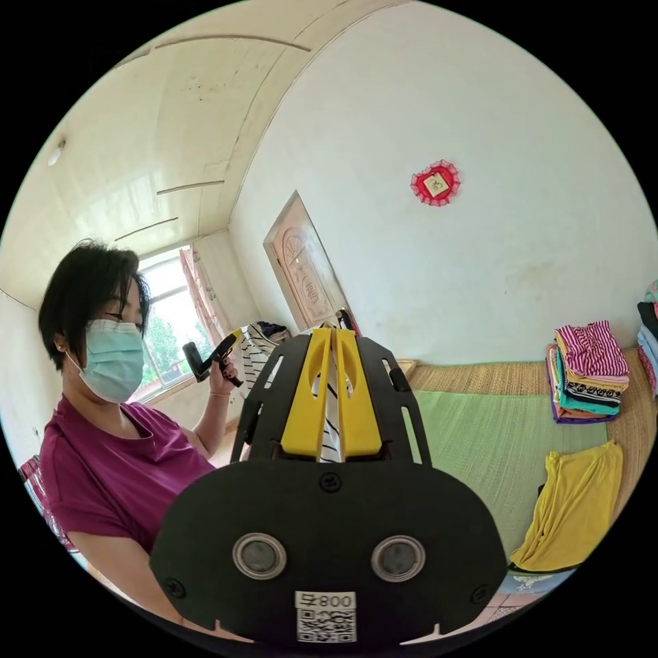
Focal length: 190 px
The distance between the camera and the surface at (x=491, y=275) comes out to 85 centimetres.
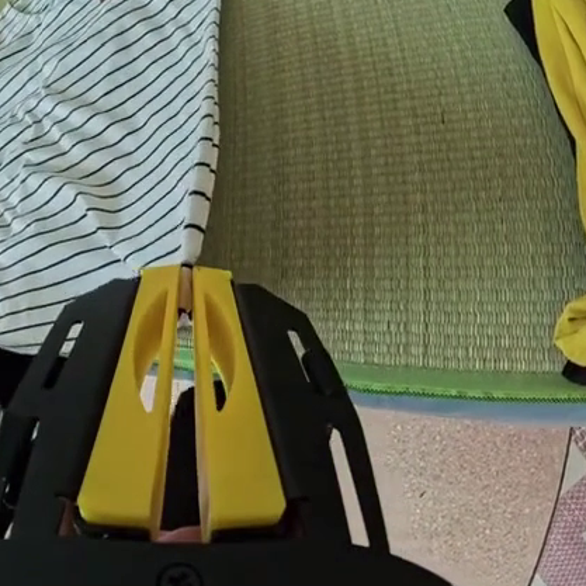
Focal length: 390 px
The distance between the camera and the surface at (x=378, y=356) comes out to 32 centimetres.
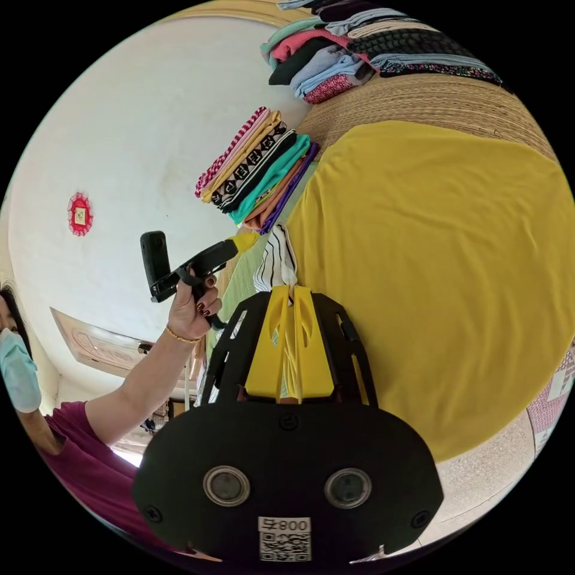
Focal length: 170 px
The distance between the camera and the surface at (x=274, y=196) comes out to 48 centimetres.
